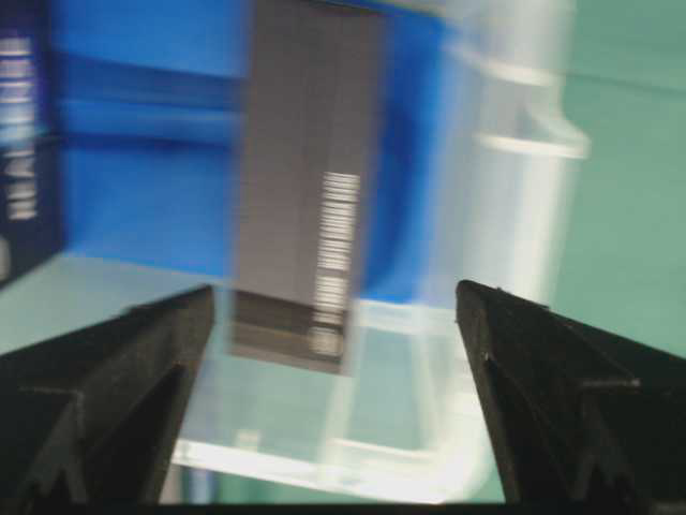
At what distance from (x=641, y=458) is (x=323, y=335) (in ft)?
0.704

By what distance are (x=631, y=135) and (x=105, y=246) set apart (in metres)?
0.288

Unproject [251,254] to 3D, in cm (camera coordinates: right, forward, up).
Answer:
(-3.5, 27.8, 0.5)

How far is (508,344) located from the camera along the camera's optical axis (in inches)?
4.72

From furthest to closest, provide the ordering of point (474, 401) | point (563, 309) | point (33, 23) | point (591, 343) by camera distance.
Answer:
point (563, 309)
point (33, 23)
point (474, 401)
point (591, 343)

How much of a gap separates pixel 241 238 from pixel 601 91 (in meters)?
0.203

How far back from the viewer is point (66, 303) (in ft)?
1.356

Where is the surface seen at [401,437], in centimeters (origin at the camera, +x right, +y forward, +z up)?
(3.3, 36.5, -8.9)

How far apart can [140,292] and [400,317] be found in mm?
151

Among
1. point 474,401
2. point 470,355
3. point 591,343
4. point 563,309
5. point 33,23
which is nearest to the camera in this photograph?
point 591,343

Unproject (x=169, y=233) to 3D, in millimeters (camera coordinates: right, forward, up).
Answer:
(-91, 374, 18)

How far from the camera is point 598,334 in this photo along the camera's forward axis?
4.46 inches

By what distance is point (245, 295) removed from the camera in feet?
0.932

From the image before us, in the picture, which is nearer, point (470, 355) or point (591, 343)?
point (591, 343)

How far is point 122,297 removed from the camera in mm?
409

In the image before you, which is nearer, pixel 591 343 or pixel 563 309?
pixel 591 343

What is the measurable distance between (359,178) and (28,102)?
0.181 metres

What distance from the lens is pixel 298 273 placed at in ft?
0.917

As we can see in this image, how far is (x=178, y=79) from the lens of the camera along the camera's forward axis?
0.342 meters

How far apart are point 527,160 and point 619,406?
14.3cm

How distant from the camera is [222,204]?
1.190ft

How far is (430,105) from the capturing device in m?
0.335

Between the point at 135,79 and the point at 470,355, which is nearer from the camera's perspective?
the point at 470,355
